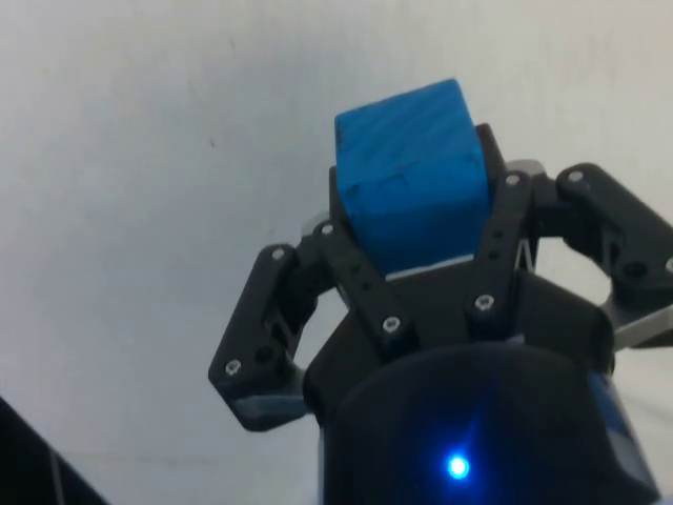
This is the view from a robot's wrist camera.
Report the depth value at the spot at pixel (107, 226). Give it in inches. Round it. Answer in JSON.
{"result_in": 19}
Report the depth value at the spot at pixel (259, 100). Give it in inches. Round it. Answer in JSON.
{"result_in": 16}
Report the depth value at the spot at pixel (199, 342). Give it in inches. Round it. Answer in JSON.
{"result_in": 22}
Report the depth value at the spot at pixel (77, 157). Give it in inches. Round it. Answer in JSON.
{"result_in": 17}
